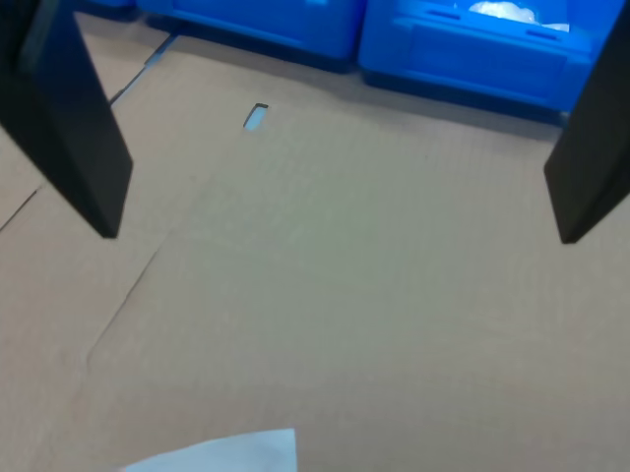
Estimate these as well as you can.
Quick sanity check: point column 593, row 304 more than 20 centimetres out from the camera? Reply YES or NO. YES
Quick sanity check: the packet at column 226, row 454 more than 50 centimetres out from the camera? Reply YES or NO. NO
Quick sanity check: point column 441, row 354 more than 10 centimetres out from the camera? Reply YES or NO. YES
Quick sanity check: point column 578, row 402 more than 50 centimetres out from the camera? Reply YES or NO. NO
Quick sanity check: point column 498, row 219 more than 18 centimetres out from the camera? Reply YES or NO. YES
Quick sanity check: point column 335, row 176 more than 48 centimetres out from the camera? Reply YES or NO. NO
